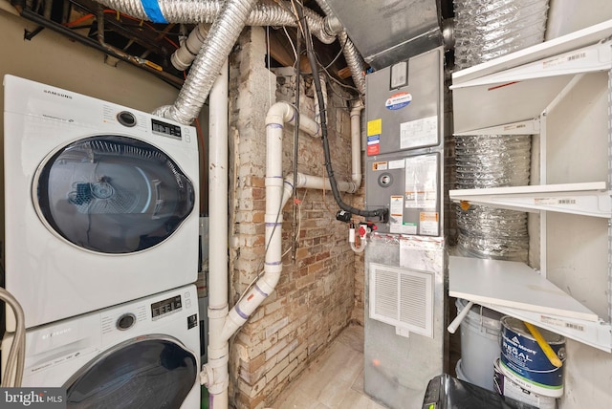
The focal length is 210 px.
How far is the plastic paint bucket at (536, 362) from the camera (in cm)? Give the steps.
Edges: (504, 316), (560, 396)
True span ≈ 38.8 cm
Span in the image = √((560 − 504)² + (396 − 316)²) = 98 px
Depth = focal length × true span ÷ span in the image = 210 × 38.8 ÷ 98 = 83.1 cm
